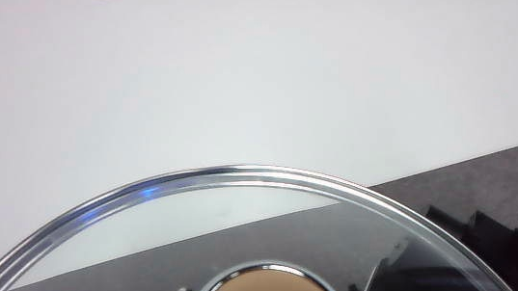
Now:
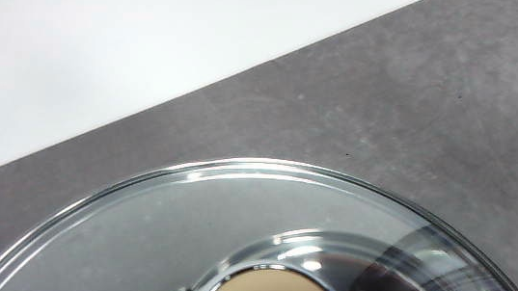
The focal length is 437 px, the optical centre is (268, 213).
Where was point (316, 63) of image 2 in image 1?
[411, 190]
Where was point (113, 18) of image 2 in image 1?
[262, 148]
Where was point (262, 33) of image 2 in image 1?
[368, 165]
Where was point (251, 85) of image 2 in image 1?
hidden
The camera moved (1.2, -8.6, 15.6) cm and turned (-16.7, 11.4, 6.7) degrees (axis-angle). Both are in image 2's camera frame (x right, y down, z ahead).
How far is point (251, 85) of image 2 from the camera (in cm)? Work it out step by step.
Same point in image 1: hidden, so can't triangulate
Depth ≈ 78.7 cm
